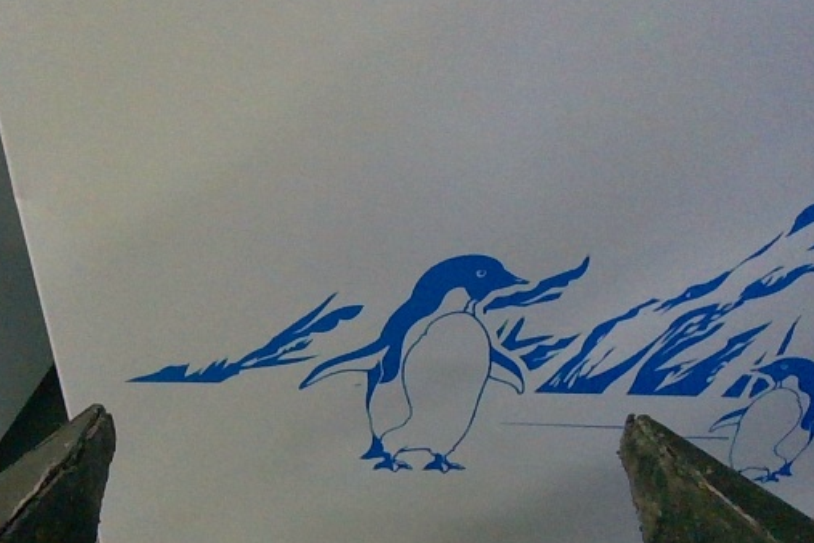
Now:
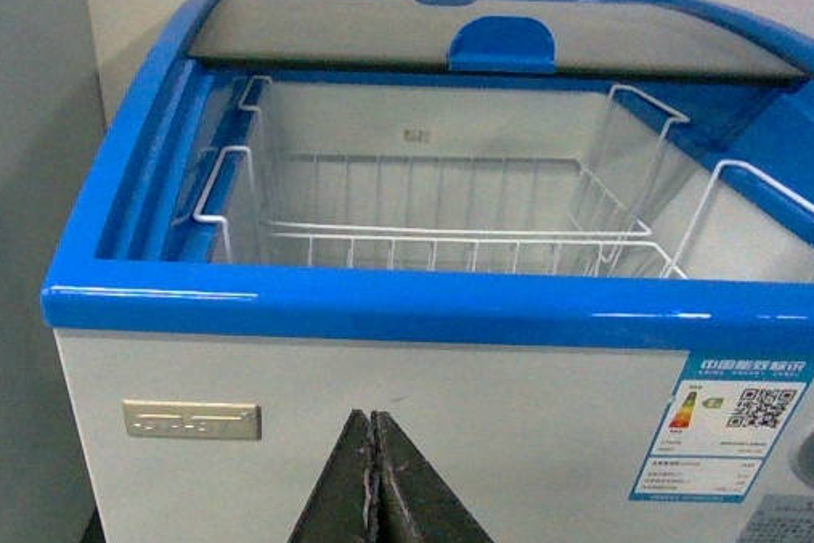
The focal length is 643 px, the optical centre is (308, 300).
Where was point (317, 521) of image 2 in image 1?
on the gripper
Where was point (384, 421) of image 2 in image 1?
on the gripper
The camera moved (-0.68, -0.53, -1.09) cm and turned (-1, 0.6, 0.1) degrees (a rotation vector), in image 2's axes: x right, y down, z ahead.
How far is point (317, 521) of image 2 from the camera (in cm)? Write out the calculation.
Same point in image 1: it moves with the camera, so can't triangulate
Depth ≈ 7.3 cm
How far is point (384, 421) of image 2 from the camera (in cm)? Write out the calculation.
Same point in image 1: it moves with the camera, so can't triangulate
Depth ≈ 9.3 cm
